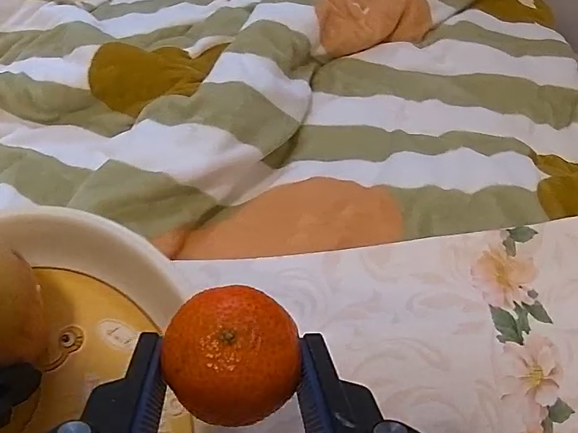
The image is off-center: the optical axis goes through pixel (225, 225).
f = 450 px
Measured from the camera, what are the coordinates of the small orange mandarin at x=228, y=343 along x right, y down, z forward? Please use cm.
=> (0.0, 2.6, 10.4)
